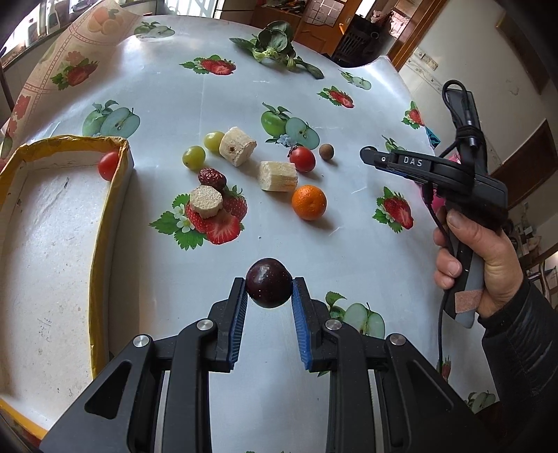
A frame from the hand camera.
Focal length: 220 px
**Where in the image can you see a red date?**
(211, 177)

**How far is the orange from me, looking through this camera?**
20.6 centimeters.

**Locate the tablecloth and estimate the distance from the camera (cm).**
(349, 227), 23.8 centimeters

